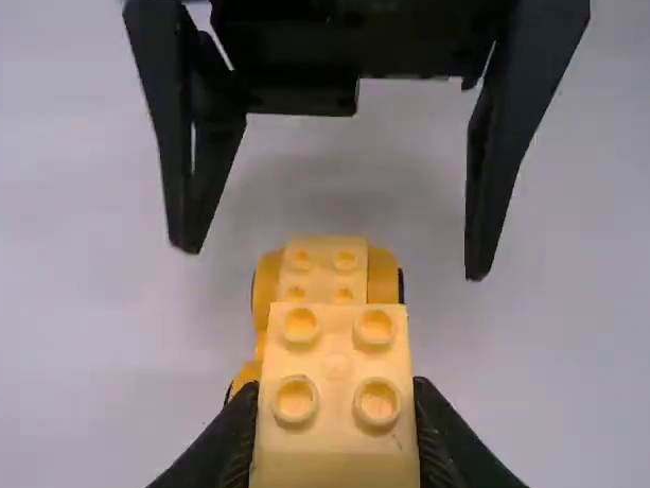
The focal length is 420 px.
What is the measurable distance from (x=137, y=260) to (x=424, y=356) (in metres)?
0.147

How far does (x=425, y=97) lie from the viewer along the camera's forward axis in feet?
0.912

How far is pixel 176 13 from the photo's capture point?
12.5 centimetres

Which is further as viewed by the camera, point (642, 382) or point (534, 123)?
point (642, 382)

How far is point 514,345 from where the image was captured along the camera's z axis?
16.8 cm

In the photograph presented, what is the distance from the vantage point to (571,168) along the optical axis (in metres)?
0.228

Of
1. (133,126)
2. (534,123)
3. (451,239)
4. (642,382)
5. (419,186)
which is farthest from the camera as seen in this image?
(133,126)

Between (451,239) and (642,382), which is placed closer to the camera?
(642,382)

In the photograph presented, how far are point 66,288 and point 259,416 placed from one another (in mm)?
166

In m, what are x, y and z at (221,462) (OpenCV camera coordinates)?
(-0.015, 0.032, 0.061)

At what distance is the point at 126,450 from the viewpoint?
15.5 cm

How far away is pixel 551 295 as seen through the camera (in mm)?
181

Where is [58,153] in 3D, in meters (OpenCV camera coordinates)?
(-0.171, -0.058, 0.269)

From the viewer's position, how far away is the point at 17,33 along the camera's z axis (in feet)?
1.249

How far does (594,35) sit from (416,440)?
1.173ft

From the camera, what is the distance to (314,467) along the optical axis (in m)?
0.077

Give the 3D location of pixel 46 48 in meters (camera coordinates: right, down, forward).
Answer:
(-0.239, -0.167, 0.360)

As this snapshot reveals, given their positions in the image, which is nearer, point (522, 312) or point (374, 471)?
point (374, 471)

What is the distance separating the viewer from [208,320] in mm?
186

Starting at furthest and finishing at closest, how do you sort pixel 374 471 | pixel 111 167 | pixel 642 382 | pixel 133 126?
pixel 133 126
pixel 111 167
pixel 642 382
pixel 374 471

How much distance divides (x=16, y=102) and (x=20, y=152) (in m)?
0.065

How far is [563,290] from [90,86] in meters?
0.344

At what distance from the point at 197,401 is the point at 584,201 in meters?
0.211
